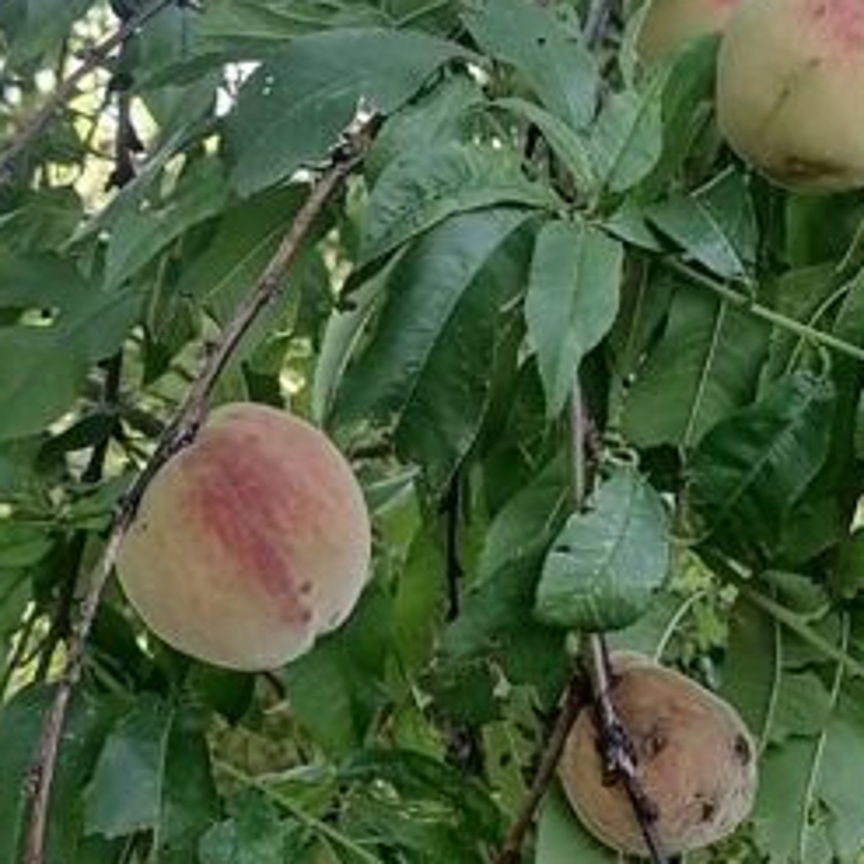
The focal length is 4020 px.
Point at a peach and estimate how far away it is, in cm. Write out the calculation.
Position in the image: (246, 540)
Endpoints: (190, 655), (306, 425)
Apparent size = √((306 - 190)² + (655 - 425)²) = 258 px
Actual size ≈ 6.8 cm
Distance from the camera = focal length × actual size / apparent size = 4020 × 6.8 / 258 = 106.0 cm
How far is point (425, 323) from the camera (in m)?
0.991
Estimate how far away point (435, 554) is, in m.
1.170
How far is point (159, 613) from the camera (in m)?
1.056
